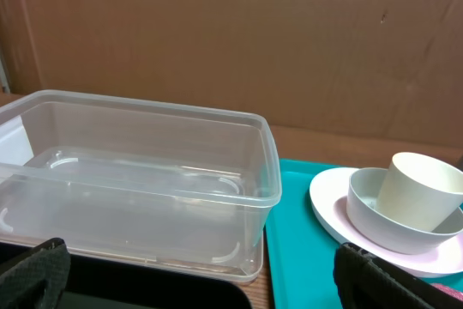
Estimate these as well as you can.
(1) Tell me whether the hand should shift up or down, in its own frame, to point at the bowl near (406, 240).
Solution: Down.
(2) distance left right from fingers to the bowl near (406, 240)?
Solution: Right by 8.5 inches.
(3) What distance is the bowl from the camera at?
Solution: Around 11.6 inches.
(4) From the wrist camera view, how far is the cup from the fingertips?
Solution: Around 11.4 inches.
